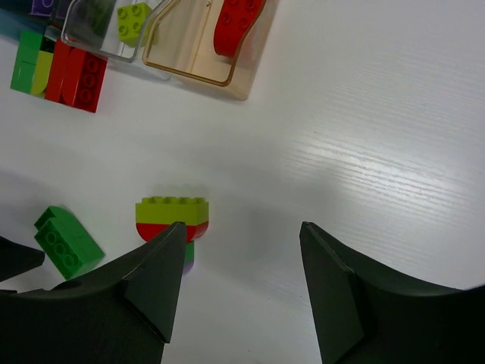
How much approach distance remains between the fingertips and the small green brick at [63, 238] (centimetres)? The axial distance from the jaws to the small green brick at [63, 238] is 8.2 centimetres.
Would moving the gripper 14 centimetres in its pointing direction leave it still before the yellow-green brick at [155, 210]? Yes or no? no
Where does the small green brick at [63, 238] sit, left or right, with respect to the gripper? To line up with the small green brick at [63, 238], the gripper must shift left.
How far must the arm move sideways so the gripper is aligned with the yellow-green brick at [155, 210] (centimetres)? The left/right displacement of the yellow-green brick at [155, 210] relative to the tool tip is 8.3 centimetres to the left.
